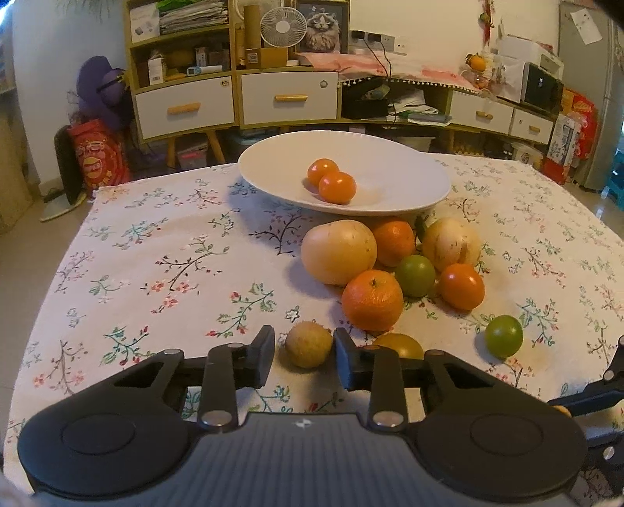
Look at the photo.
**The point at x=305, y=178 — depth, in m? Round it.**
Depth: 0.30 metres.

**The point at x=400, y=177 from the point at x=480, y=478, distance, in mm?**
That's roughly 305 millimetres.

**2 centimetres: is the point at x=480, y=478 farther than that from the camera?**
Yes

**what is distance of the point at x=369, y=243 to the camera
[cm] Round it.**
Roughly 18 centimetres.

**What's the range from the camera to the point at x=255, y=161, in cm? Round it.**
Approximately 28 centimetres.

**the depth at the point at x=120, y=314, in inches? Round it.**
I'd estimate 7 inches.

